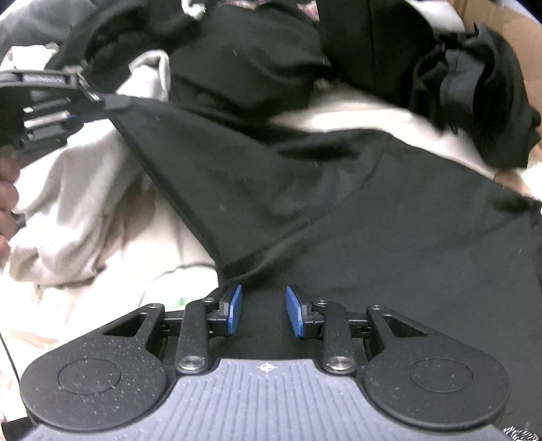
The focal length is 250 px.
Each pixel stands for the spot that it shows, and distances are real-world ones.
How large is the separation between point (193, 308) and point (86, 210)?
0.18 metres

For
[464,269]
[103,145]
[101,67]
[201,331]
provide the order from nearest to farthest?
[201,331] → [464,269] → [103,145] → [101,67]

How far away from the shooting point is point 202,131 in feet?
0.55

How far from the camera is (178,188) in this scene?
156mm

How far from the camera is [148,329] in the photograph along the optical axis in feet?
0.23

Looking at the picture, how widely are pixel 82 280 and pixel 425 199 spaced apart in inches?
12.79

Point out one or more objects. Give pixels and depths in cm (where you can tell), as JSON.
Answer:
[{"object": "black shirt", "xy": [339, 204], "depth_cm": 19.2}, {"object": "cardboard box", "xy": [508, 34]}]

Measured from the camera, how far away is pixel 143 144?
0.16 m

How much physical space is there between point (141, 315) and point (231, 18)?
1.061 feet

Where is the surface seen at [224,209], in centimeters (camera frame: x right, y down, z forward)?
(-2.8, -1.3, 16.2)

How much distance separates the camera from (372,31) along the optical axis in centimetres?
19.2

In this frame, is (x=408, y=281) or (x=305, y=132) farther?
(x=305, y=132)

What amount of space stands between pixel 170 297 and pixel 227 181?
9.8 cm

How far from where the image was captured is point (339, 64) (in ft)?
0.79

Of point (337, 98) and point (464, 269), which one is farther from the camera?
point (337, 98)

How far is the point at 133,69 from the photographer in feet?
0.79

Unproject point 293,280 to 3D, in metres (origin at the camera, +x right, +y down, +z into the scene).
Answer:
(0.016, 0.031, 0.149)

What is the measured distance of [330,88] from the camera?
0.881 feet
